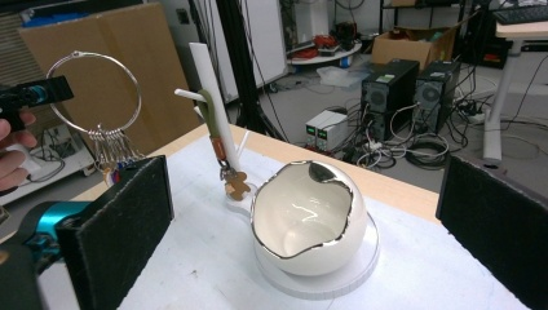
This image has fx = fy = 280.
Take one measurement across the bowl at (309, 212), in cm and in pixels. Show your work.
Physical size ~ 13.2 cm
Edge pixels: (251, 218), (366, 218)
Size in pixels = 366 - 251 = 115 px
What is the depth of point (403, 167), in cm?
144.1
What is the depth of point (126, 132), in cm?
180.7
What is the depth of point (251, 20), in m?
2.141
